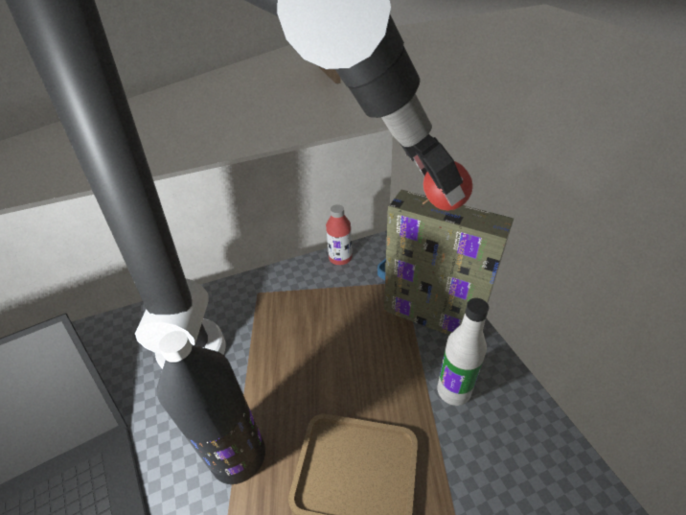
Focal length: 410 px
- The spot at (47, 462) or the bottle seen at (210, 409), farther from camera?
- the spot at (47, 462)
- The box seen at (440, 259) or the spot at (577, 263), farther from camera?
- the spot at (577, 263)
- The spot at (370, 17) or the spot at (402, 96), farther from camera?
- the spot at (402, 96)
